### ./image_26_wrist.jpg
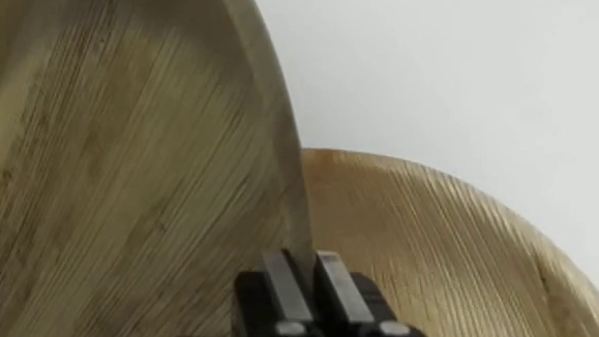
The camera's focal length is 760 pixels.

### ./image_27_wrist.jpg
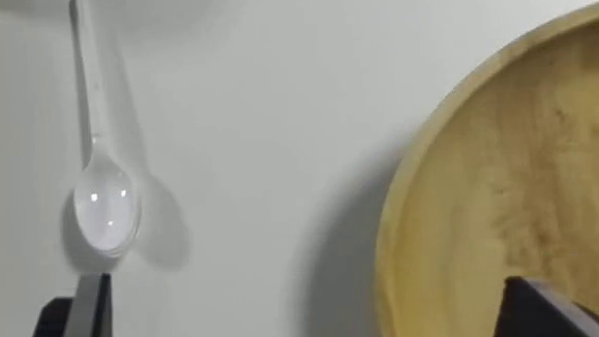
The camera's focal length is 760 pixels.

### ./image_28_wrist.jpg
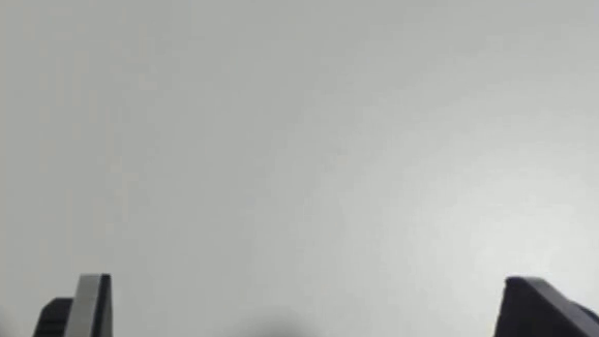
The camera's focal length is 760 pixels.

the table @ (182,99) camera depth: 22.1 cm.
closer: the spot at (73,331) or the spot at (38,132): The spot at (73,331).
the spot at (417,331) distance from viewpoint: 22.4 cm.
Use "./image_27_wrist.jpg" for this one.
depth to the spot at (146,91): 43.8 cm.
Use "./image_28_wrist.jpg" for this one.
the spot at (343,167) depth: 23.0 cm.
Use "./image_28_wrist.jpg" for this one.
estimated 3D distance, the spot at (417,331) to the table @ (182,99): 9.5 cm.
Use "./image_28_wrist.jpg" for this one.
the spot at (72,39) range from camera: 21.6 cm.
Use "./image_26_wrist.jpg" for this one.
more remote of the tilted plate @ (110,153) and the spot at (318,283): The tilted plate @ (110,153).
